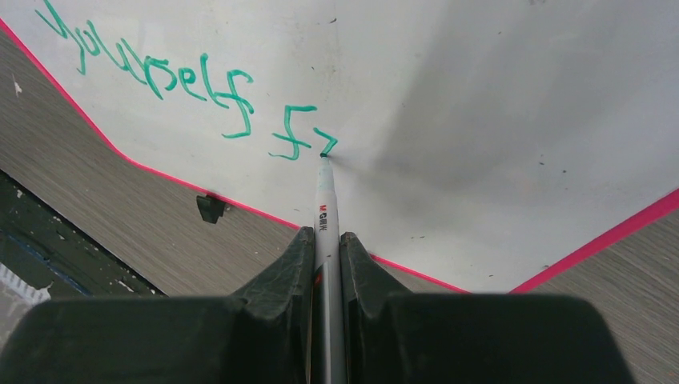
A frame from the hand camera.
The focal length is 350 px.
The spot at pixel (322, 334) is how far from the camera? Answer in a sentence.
The spot at pixel (322, 334) is at a depth of 9.4 cm.
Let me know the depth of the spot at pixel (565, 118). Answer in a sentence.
Seen from the camera, the spot at pixel (565, 118) lies at a depth of 11.2 cm.
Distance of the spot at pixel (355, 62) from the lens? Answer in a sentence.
Relative to the camera, the spot at pixel (355, 62) sits at a depth of 12.6 cm.
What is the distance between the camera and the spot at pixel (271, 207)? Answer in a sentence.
Seen from the camera, the spot at pixel (271, 207) lies at a depth of 27.4 cm.
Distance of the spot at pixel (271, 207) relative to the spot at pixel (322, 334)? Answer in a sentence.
The direct distance between the spot at pixel (322, 334) and the spot at pixel (271, 207) works out to 18.8 cm.
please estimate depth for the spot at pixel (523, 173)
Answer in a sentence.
In this image, the depth of the spot at pixel (523, 173) is roughly 13.9 cm.
